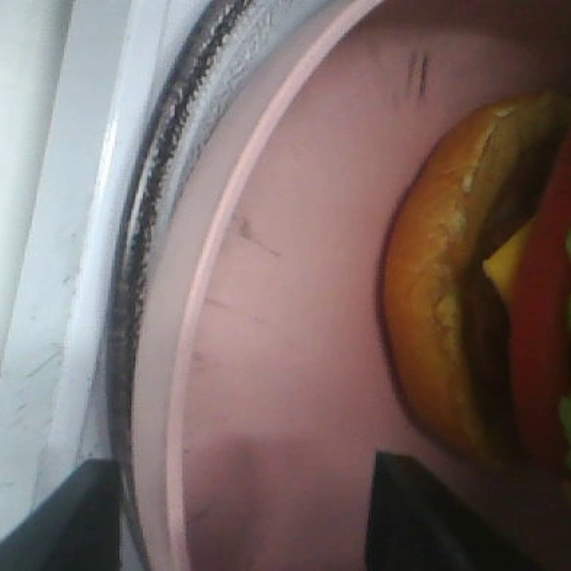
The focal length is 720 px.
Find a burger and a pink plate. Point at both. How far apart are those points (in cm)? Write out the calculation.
Burger: at (539, 277), depth ≈ 16.2 cm
Pink plate: at (289, 292), depth ≈ 18.1 cm
Offset in the image plane ≈ 5.4 cm
Depth offset = 18.1 - 16.2 = 1.9 cm
Total distance = √(offset in the image plane² + depth offset²) = √(5.4² + 1.9²) = 5.7 cm
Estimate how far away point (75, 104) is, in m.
0.162
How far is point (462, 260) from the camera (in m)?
0.183
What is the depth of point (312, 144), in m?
0.180
